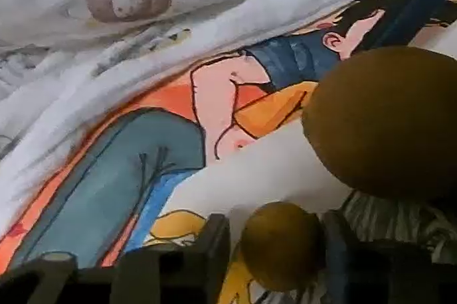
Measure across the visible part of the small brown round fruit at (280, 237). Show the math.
Real size ≈ 2.9 cm
Edge pixels: (280, 202), (280, 292)
Apparent size = 292 − 202 = 90 px
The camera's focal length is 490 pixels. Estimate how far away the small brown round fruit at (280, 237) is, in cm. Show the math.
Depth = focal length × real size ÷ apparent size = 490 × 2.9 ÷ 90 = 15.8 cm
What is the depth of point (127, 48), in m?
0.218
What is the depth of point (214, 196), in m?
0.184
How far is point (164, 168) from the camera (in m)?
0.196
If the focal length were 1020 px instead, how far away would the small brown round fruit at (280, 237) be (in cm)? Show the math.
Depth = focal length × real size ÷ apparent size = 1020 × 2.9 ÷ 90 = 32.9 cm
